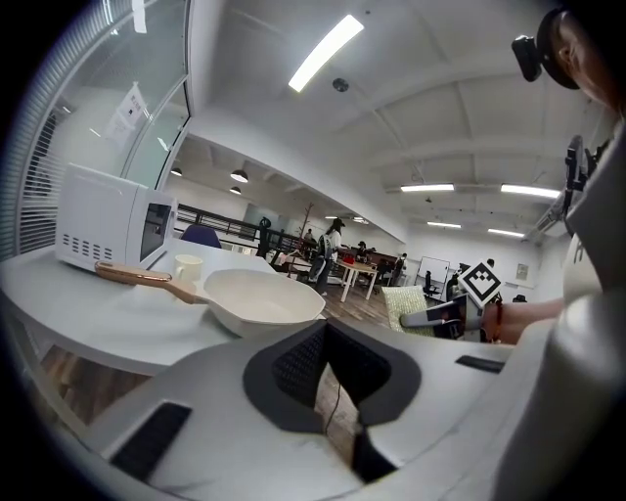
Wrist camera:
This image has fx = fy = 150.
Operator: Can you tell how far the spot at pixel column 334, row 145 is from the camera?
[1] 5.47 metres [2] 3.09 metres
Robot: [2] 3.09 metres
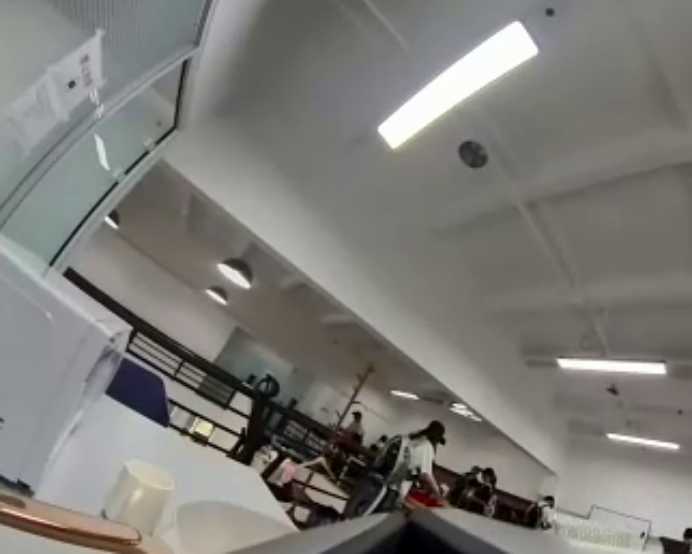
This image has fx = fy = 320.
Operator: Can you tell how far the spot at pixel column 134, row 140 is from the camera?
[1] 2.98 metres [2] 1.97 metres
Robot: [2] 1.97 metres
